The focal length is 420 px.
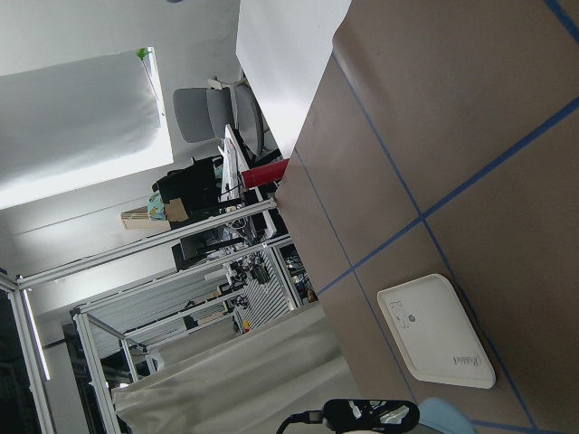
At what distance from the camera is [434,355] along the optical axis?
0.90 meters

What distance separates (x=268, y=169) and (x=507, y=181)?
0.98m

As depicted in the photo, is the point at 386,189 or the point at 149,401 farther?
the point at 149,401

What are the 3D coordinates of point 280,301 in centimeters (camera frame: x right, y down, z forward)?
(-5.7, 46.3, 224.9)

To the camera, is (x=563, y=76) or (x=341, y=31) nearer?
(x=563, y=76)

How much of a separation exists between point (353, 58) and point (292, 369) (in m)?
1.54

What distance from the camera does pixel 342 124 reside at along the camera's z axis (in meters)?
0.95

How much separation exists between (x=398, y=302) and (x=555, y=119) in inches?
22.83

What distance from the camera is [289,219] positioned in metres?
1.53

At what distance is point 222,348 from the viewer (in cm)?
195.3

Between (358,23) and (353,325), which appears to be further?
(353,325)

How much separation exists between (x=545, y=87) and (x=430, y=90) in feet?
0.64

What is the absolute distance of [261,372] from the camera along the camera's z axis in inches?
76.22

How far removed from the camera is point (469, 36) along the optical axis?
55.9 cm

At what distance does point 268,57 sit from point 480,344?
116.5cm

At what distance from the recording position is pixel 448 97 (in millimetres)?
628

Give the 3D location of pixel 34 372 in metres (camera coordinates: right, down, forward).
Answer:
(-0.759, 0.467, 1.236)

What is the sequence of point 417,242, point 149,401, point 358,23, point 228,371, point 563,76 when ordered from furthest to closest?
1. point 228,371
2. point 149,401
3. point 417,242
4. point 358,23
5. point 563,76

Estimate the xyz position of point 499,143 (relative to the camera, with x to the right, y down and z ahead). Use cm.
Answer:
(28.4, -9.8, 56.8)

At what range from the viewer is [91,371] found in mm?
1797

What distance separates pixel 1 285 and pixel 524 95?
1421 mm

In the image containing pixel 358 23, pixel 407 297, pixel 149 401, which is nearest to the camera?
pixel 358 23

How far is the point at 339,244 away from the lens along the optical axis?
1.18m
